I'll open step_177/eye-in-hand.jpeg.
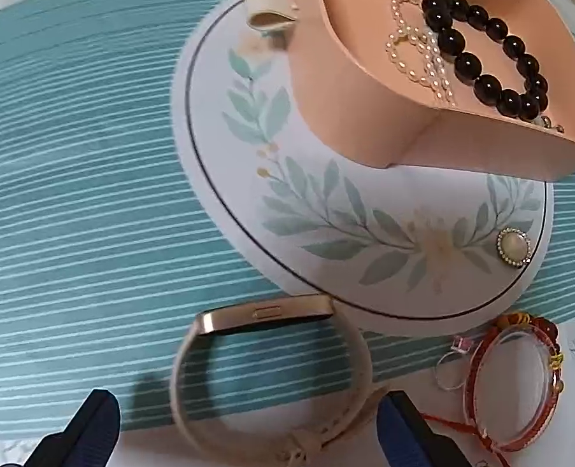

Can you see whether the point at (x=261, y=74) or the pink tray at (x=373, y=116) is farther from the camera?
point at (x=261, y=74)

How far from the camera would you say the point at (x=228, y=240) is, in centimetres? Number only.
14

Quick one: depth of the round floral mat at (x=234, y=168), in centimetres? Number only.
15

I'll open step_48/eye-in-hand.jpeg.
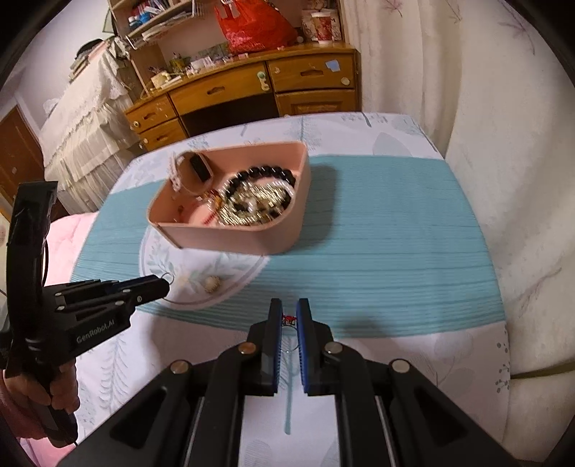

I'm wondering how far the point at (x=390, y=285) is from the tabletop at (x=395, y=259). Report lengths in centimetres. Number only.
3

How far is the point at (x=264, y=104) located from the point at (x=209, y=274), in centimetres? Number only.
95

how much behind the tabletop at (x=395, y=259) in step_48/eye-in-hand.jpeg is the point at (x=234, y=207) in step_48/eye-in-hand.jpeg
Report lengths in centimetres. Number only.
5

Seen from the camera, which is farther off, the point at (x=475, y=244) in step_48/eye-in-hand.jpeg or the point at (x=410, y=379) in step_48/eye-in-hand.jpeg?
point at (x=475, y=244) in step_48/eye-in-hand.jpeg

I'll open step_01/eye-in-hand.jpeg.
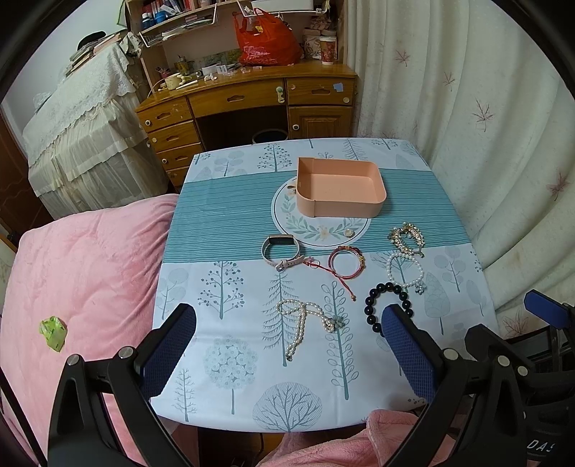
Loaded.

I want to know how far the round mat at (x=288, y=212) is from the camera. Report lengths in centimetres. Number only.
44

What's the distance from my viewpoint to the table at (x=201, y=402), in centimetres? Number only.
26

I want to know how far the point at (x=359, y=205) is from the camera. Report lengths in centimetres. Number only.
39

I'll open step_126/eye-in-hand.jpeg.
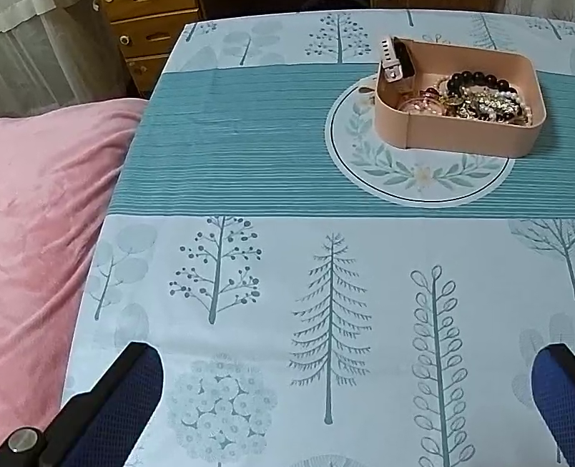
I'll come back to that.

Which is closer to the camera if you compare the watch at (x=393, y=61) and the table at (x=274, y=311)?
table

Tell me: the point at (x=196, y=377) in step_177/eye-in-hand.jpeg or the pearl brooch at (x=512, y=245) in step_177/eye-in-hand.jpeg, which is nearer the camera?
point at (x=196, y=377) in step_177/eye-in-hand.jpeg

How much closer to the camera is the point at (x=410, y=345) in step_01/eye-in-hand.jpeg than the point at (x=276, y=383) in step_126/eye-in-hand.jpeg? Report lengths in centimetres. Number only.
25

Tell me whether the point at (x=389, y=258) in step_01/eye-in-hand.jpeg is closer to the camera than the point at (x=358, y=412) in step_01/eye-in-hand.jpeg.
no

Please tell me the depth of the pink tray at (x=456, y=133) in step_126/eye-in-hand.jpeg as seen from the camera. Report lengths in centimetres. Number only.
40

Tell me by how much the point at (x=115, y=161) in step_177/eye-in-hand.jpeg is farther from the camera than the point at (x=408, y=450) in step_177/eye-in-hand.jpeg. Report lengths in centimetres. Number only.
6

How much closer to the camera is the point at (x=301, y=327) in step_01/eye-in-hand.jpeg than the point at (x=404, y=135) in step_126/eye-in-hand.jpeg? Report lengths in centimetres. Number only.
9

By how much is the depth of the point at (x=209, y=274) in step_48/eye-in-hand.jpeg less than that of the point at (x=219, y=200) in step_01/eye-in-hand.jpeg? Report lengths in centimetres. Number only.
26

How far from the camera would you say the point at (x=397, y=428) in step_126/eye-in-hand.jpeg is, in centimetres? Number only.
29

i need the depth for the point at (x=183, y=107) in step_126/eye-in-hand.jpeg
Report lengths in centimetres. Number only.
52

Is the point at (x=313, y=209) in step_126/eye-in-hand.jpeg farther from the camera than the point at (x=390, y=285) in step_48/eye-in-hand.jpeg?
yes

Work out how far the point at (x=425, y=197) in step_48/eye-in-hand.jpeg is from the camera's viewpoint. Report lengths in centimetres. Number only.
22

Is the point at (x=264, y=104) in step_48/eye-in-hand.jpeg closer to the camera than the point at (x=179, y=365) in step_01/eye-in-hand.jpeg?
no

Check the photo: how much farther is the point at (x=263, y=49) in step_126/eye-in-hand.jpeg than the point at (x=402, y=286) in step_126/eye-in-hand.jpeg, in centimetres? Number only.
20

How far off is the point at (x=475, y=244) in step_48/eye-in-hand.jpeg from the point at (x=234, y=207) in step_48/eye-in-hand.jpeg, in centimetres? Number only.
27

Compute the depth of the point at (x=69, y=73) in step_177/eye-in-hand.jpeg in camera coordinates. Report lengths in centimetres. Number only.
15

